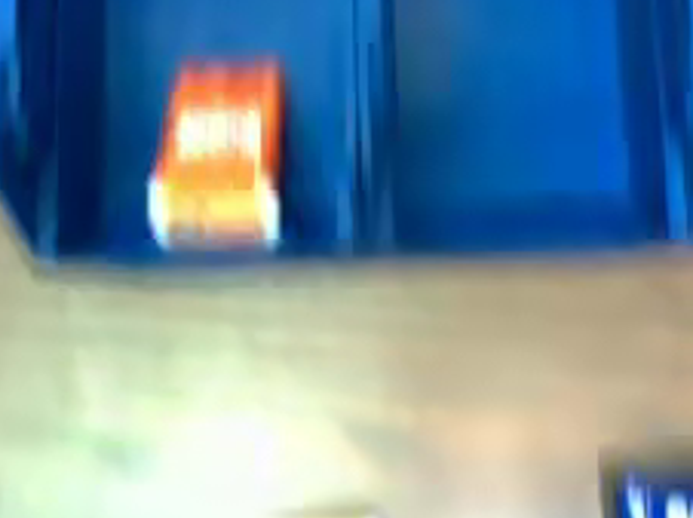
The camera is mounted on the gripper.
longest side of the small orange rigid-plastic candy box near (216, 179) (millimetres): 53
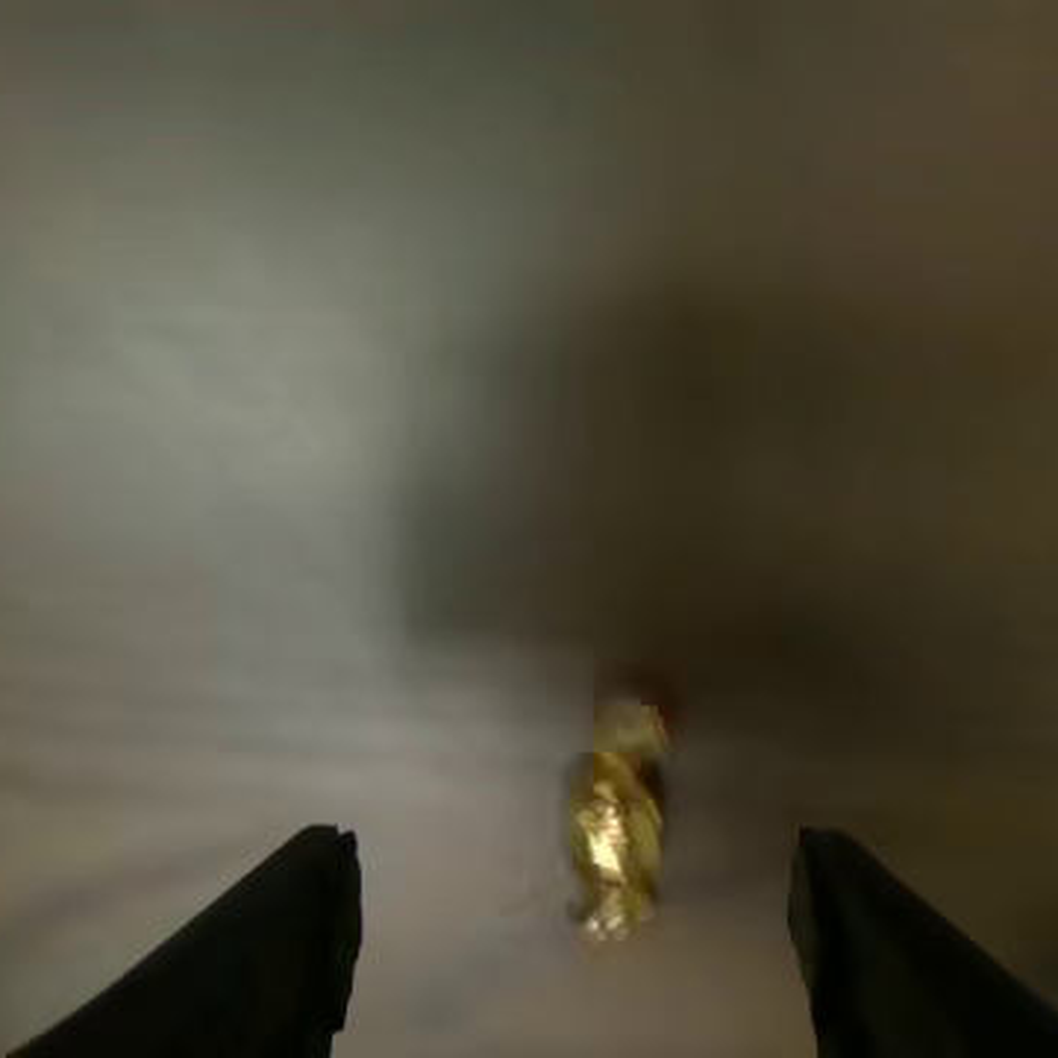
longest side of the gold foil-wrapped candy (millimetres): 53
